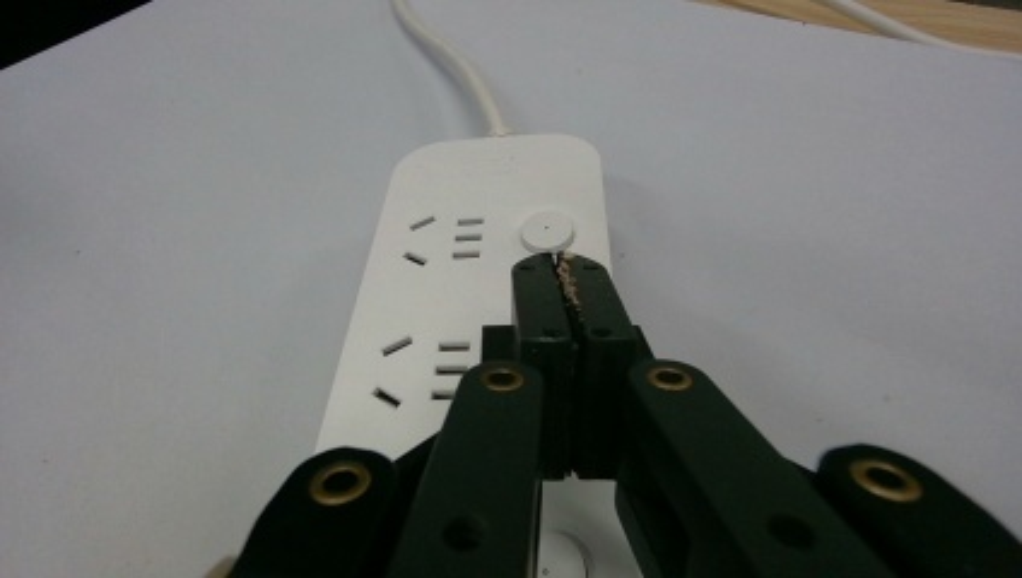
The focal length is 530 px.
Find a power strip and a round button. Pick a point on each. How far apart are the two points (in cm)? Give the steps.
Power strip: pixel (495, 198), depth ≈ 15.6 cm
Round button: pixel (548, 229), depth ≈ 14.3 cm
Difference in the image plane ≈ 1.8 cm
Depth difference = 15.6 - 14.3 = 1.3 cm
Distance = sqrt(difference in the image plane^2 + depth difference^2) = sqrt(1.8^2 + 1.3^2) = 2.2 cm
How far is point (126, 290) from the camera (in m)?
0.200
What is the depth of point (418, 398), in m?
0.116
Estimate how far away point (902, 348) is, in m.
0.145
